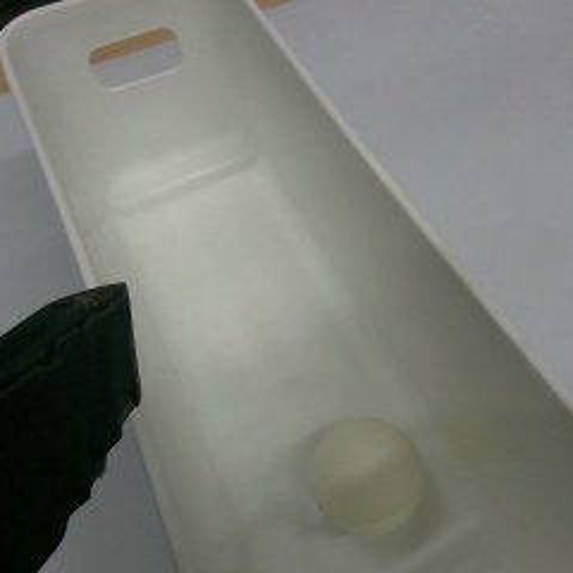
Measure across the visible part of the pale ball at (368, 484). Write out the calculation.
Physical size ~ 4.3 cm
Opposite edges: (368, 419), (368, 535)
Size in pixels = 535 - 419 = 116 px
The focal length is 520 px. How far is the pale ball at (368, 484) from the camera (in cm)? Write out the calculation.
Depth = focal length * physical size / size in pixels = 520 * 4.3 / 116 = 19.3 cm
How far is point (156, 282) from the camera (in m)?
0.252
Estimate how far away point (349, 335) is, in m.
0.239
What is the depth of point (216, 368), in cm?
23.0
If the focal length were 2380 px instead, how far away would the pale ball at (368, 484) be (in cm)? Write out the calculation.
Depth = focal length * physical size / size in pixels = 2380 * 4.3 / 116 = 88.2 cm
